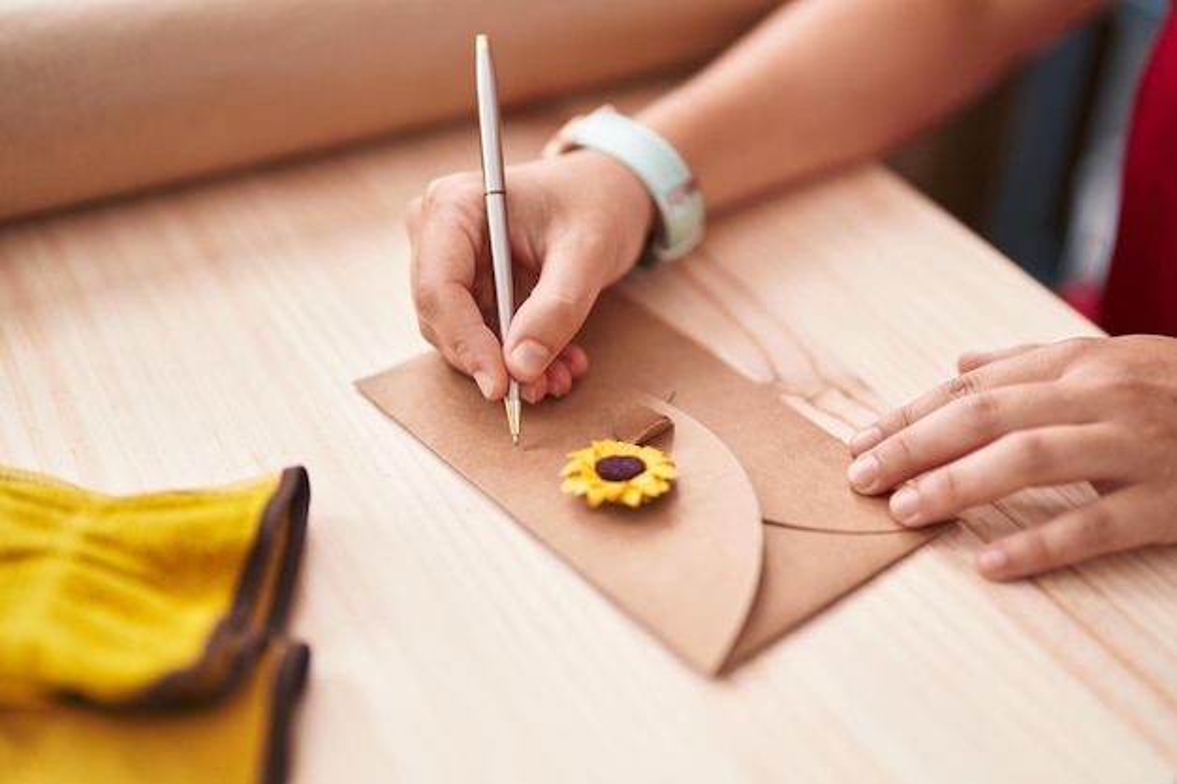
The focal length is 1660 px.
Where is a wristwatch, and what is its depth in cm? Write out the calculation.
Pixel: (647, 172)
Opposite edges: (589, 113), (700, 241)
Span in pixels = sqrt((700 - 589)^2 + (241 - 113)^2) = 169 px
Real span: about 6.0 cm
Distance = focal length * real span / span in pixels = 1660 * 6.0 / 169 = 58.9 cm
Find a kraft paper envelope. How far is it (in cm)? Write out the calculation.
Pixel: (719, 502)
Opposite edges: (380, 373), (871, 576)
Span in pixels = sqrt((871 - 380)^2 + (576 - 373)^2) = 531 px
Real span: about 15.6 cm
Distance = focal length * real span / span in pixels = 1660 * 15.6 / 531 = 48.8 cm
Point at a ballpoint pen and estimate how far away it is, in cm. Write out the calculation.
Pixel: (495, 211)
Opposite edges: (480, 34), (517, 444)
Span in pixels = sqrt((517 - 480)^2 + (444 - 34)^2) = 412 px
Real span: about 13.1 cm
Distance = focal length * real span / span in pixels = 1660 * 13.1 / 412 = 52.8 cm
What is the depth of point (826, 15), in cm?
63.8
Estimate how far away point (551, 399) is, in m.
0.525
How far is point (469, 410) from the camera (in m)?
0.521
